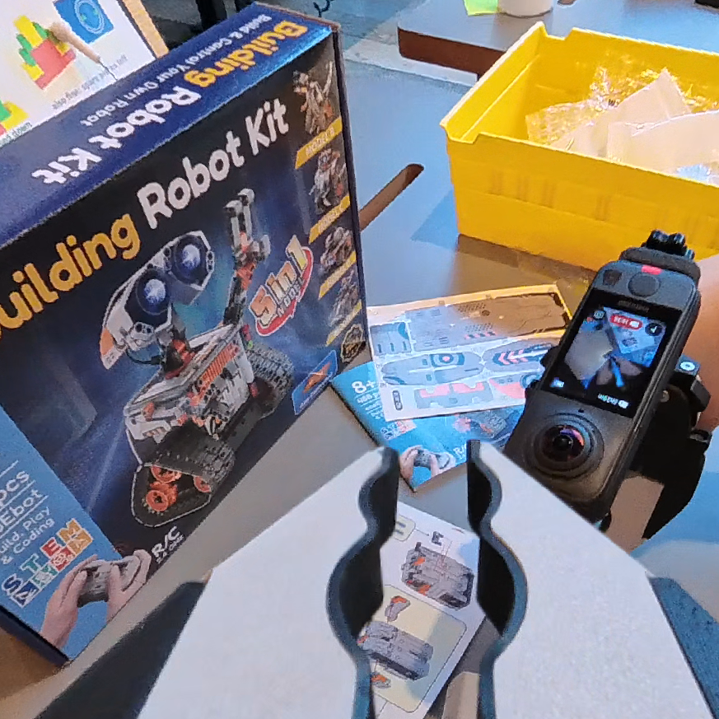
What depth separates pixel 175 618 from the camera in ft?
0.284

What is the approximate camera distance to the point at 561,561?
91 millimetres

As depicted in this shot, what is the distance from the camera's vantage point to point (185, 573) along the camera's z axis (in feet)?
1.375

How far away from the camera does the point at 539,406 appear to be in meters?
0.247

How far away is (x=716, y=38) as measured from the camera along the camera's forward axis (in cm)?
86.3

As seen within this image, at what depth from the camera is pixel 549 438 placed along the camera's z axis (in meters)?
0.236

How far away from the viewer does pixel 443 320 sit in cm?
56.6

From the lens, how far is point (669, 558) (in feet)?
1.252

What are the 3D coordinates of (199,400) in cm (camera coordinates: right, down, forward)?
(-9.0, 3.1, 40.2)

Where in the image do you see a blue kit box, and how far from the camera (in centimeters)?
[75, 363], 32.5 centimeters

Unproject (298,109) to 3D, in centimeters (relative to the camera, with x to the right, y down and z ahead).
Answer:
(-2.8, -12.2, 39.8)
